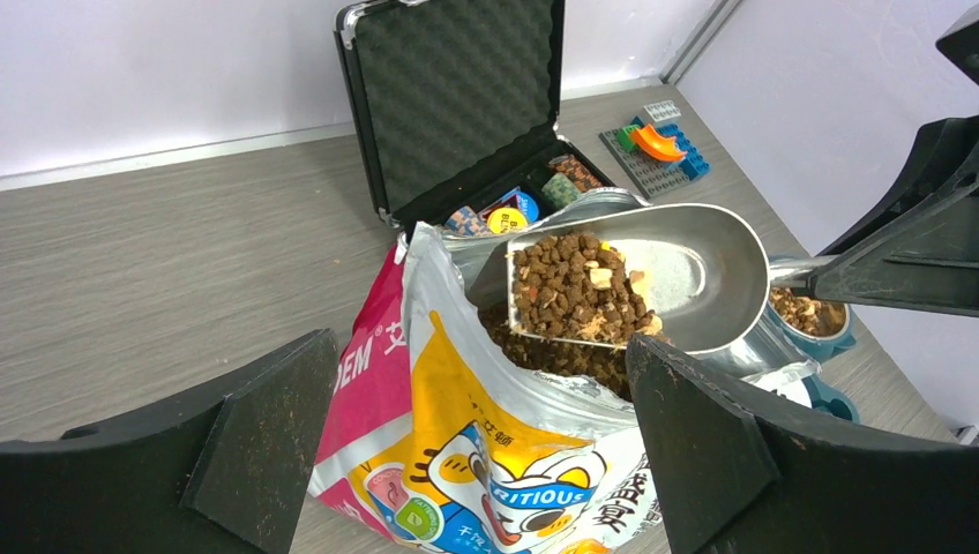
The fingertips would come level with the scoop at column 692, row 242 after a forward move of 11.4 cm.
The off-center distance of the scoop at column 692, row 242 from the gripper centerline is 11.8 cm right.
